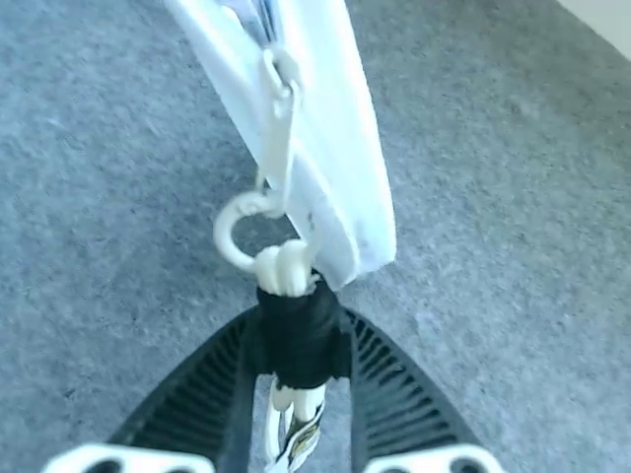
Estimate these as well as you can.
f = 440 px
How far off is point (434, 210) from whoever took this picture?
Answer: Looks like 25.4 centimetres.
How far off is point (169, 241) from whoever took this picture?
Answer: Looks like 22.7 centimetres.
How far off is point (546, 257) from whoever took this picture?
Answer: Looks like 25.9 centimetres.
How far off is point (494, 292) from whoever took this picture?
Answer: Looks like 24.8 centimetres.
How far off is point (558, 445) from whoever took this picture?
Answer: Looks like 23.4 centimetres.
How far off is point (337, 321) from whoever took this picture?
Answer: Looks like 11.4 centimetres.
